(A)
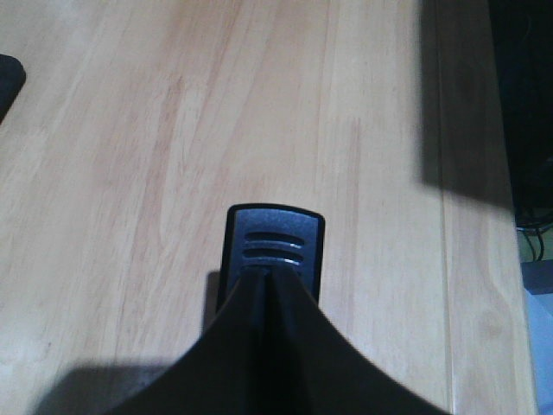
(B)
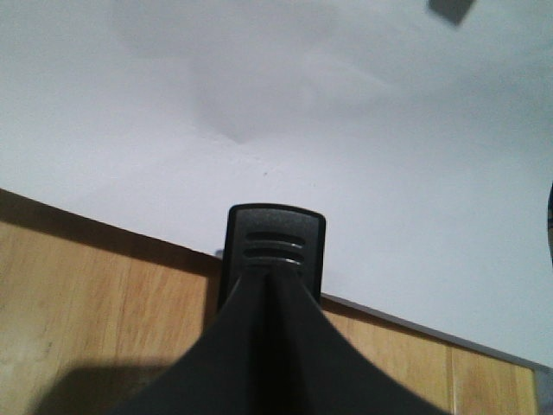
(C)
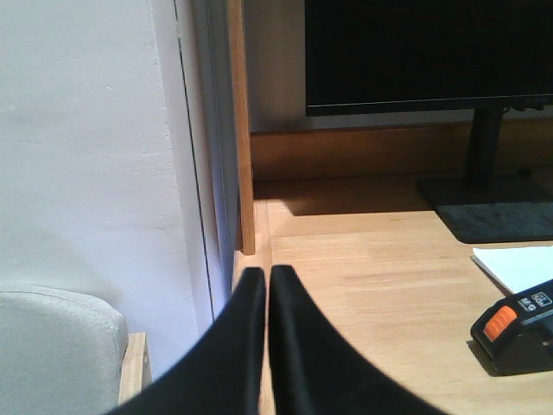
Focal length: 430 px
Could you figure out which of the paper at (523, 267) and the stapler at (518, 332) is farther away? the paper
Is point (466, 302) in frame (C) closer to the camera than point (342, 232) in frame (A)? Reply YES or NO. NO
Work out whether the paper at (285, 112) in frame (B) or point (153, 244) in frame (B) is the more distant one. the paper at (285, 112) in frame (B)
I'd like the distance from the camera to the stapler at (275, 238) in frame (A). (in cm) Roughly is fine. 12 cm
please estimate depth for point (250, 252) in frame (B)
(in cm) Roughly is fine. 12 cm
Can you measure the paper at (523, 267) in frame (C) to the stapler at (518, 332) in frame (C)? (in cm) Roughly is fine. 16 cm
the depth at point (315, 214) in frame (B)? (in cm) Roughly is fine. 13 cm
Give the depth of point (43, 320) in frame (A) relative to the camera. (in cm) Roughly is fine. 20 cm
